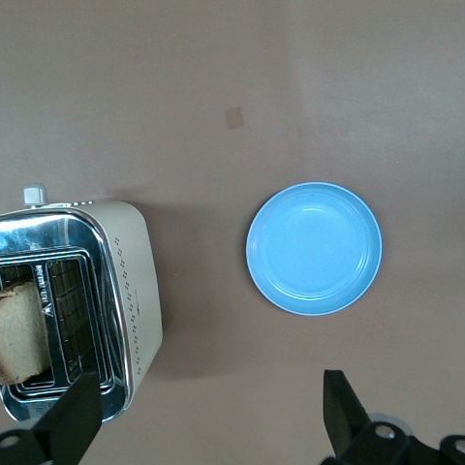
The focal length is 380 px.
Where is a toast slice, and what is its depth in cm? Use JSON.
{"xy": [10, 324], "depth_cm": 38.0}
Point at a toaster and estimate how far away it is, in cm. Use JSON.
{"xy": [83, 251], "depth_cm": 39.0}
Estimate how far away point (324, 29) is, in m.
0.53
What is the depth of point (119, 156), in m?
0.56
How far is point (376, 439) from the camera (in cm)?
10.1
